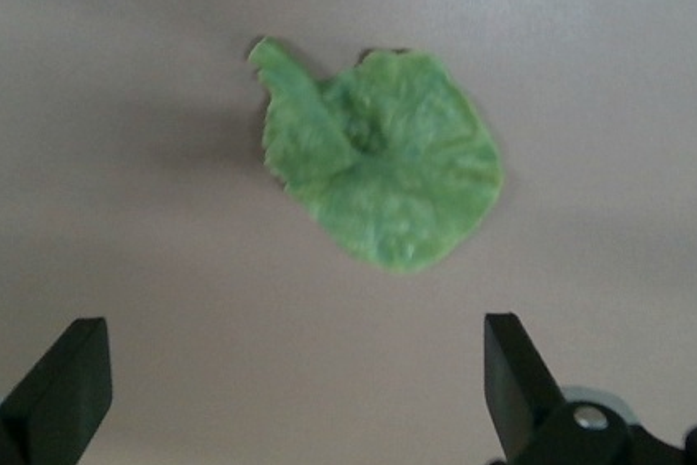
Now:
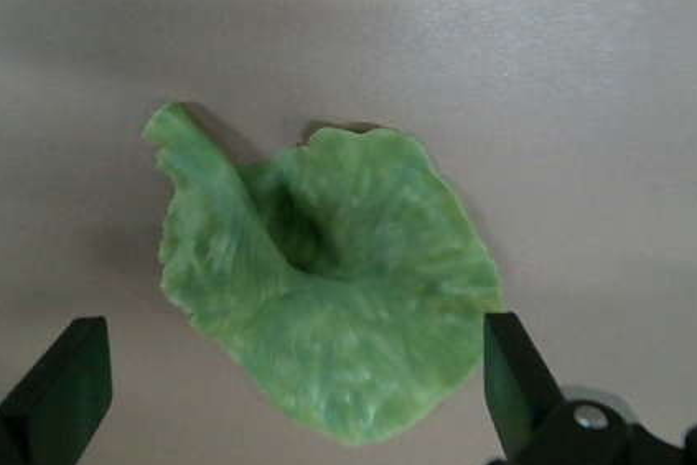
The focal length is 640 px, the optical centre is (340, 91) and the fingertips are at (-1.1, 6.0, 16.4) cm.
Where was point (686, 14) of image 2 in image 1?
out of view
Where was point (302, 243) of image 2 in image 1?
[360, 132]
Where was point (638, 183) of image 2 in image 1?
[599, 87]
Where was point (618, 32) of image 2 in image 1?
out of view
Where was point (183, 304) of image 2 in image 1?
[280, 174]
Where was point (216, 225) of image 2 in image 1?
[302, 120]
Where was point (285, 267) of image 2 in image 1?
[349, 149]
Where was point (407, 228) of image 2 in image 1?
[433, 121]
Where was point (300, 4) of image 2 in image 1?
out of view
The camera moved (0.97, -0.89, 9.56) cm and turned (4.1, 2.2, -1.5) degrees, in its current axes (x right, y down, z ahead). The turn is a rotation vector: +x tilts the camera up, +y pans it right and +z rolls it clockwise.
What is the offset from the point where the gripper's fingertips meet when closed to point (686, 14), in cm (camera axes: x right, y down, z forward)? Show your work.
Match in image 1: out of view, so can't triangulate
Depth: about 22.0 cm
Right of the camera = (x - centre x) * depth / focal length = (686 - 340) * 22.0 / 640 = 11.9 cm
Down from the camera = (y - centre y) * depth / focal length = (14 - 91) * 22.0 / 640 = -2.6 cm
Offset = (right, down, depth) - fingertips = (11.9, -2.6, 22.0) - (-1.1, 6.0, 16.4) = (13.0, -8.6, 5.6) cm
Between the fingers? no
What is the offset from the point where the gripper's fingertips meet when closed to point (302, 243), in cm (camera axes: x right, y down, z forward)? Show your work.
Match in image 1: (360, 132)
Lens distortion: small
Without the rotation = (360, 132) rotated by (-4.1, -2.2, 1.5) degrees = (334, 178)
Disparity in y = 178 - 243 = -65 px
Pixels from centre = 178 - 91 = 87 px
Depth = (focal length * move down - pixels from centre * move ahead) / disparity = (640 * (-0.89) - 87 * 9.56) / (-65) = (-569.6 - 831.72) / (-65) = -1401.32 / (-65) = 21.6 cm
Right of the camera = (x - centre x) * depth / focal length = (302 - 340) * 21.6 / 640 = -1.3 cm
Down from the camera = (y - centre y) * depth / focal length = (243 - 91) * 21.6 / 640 = 5.1 cm
Offset = (right, down, depth) - fingertips = (-1.3, 5.1, 21.6) - (-1.1, 6.0, 16.4) = (-0.2, -0.9, 5.2) cm
Between the fingers? no
